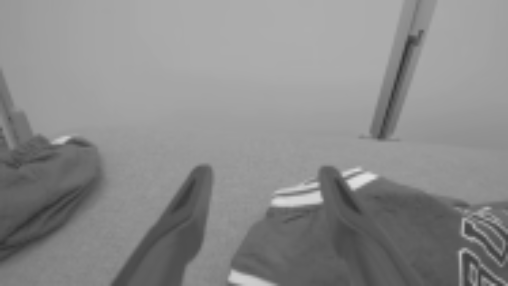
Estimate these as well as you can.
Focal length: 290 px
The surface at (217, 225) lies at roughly twenty-six centimetres from the camera.
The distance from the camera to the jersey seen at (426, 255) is eighteen centimetres.
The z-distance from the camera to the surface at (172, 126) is seventy-nine centimetres.
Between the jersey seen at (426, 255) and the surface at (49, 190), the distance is thirty centimetres.
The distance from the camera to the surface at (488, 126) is sixty-nine centimetres.
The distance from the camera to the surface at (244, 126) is seventy-seven centimetres.
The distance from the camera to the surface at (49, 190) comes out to twenty-four centimetres.
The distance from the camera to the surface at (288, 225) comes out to twenty centimetres.
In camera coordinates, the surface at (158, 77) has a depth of seventy-three centimetres.
